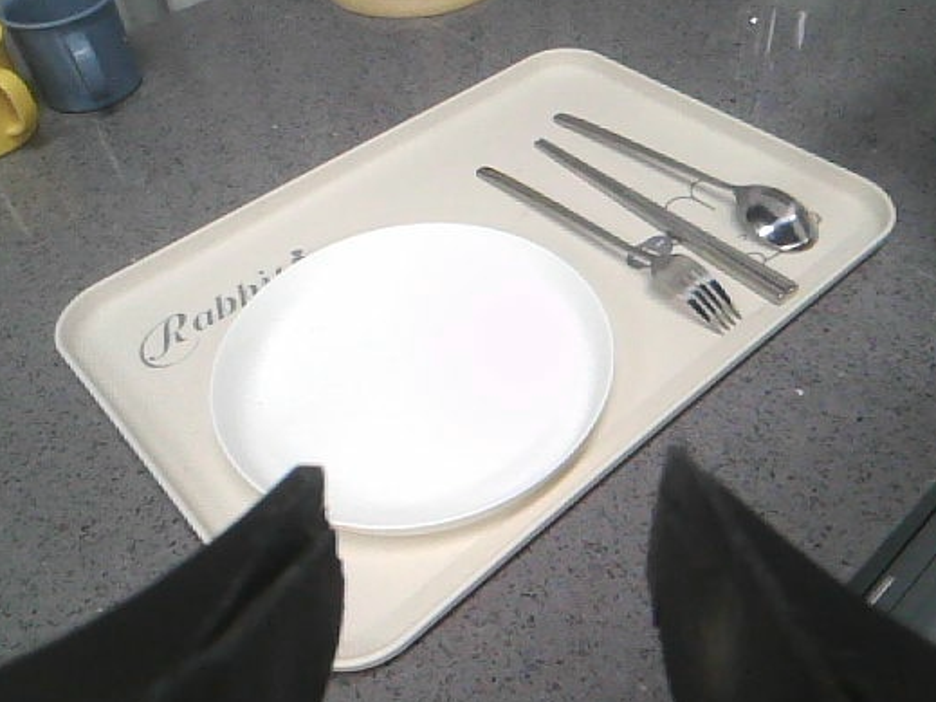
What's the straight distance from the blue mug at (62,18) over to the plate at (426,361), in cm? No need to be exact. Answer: 35
